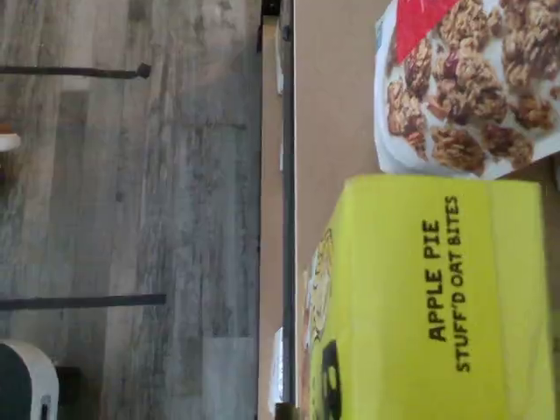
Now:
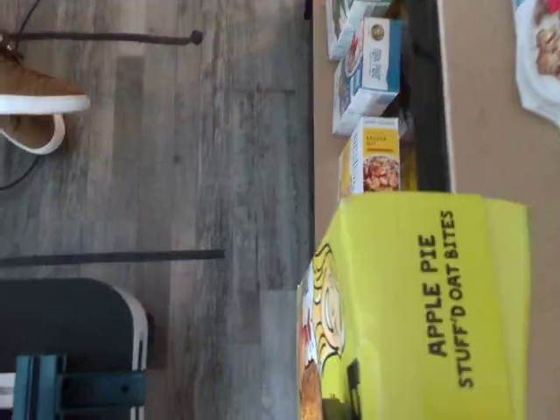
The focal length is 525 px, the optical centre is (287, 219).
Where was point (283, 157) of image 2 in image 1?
[232, 194]
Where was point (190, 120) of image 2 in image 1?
[134, 156]
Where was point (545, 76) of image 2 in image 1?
[396, 137]
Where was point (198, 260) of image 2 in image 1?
[137, 305]
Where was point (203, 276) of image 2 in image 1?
[142, 323]
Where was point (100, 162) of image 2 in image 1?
[37, 201]
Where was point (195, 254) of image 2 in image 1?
[135, 298]
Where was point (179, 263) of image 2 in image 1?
[117, 309]
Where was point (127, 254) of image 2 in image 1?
[61, 299]
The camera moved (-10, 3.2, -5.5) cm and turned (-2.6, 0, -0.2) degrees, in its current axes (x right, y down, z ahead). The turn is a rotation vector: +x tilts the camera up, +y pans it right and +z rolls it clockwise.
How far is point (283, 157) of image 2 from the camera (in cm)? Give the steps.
In image 1: (232, 194)
Lens distortion: small
With the camera's turn undone = (232, 194) rotated by (2.6, 0, 0.2) degrees = (232, 170)
Shift in x = 232 - 283 = -51 px
Pixels from centre = 232 - 287 = -55 px
Depth = (focal length * move right - pixels from centre * move ahead) / shift = (525 * (-10) - (-55) * (-5.5)) / (-51) = (-5250 - 302.5) / (-51) = -5552.5 / (-51) = 108.9 cm
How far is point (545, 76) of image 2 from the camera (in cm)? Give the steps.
In image 1: (396, 137)
Lens distortion: small
With the camera's turn undone = (396, 137) rotated by (2.6, 0, 0.2) degrees = (397, 113)
Shift in x = 397 - 545 = -148 px
Pixels from centre = 397 - 287 = 110 px
Depth = (focal length * move right - pixels from centre * move ahead) / shift = (525 * (-10) - 110 * (-5.5)) / (-148) = (-5250 - (-605)) / (-148) = -4645 / (-148) = 31.4 cm
